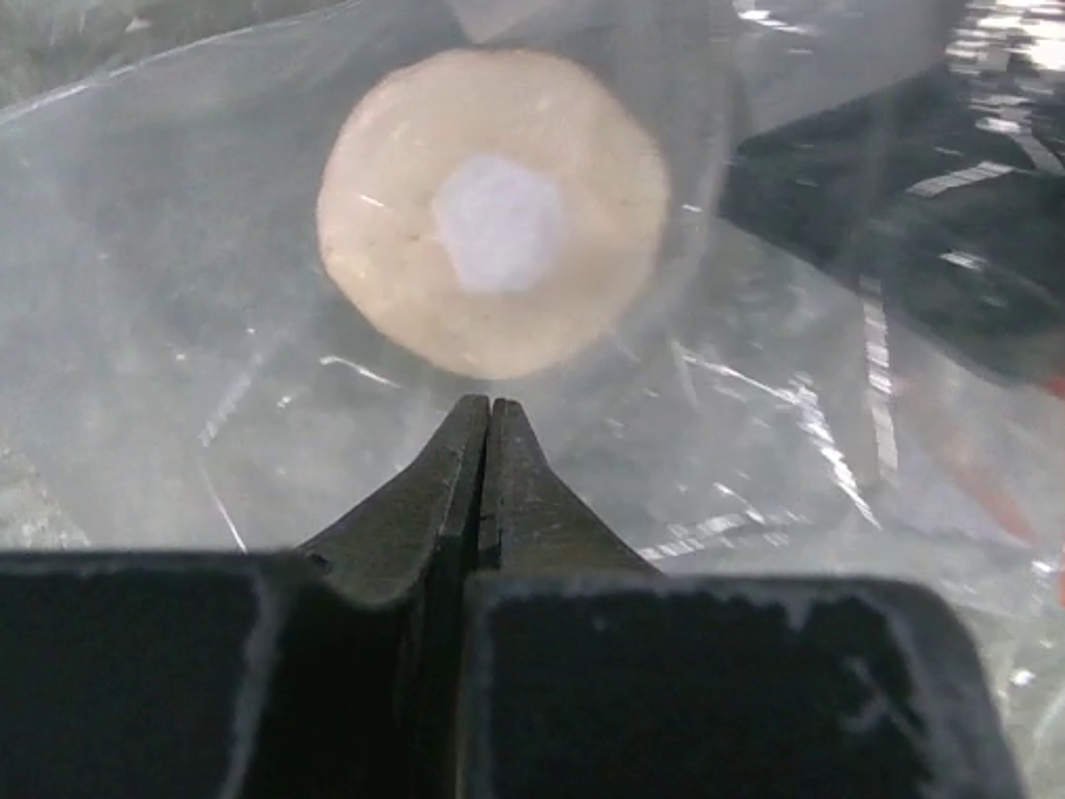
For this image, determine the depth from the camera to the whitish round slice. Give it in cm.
Approximately 17.8 cm
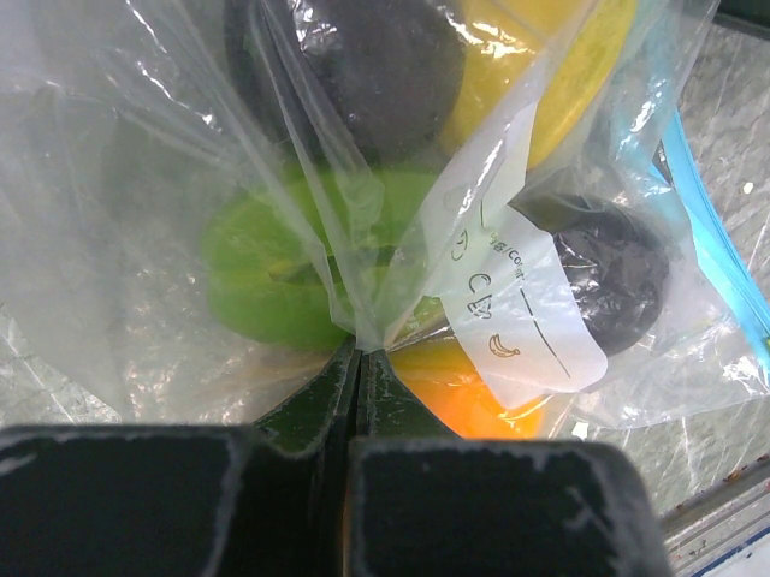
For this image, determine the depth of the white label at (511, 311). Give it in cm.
Approximately 14.8 cm
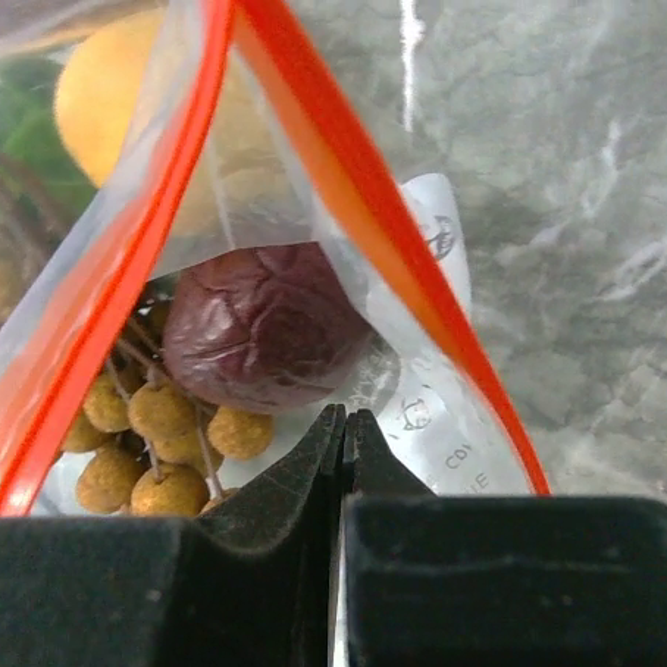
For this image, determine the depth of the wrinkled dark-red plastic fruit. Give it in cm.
Approximately 16.0 cm
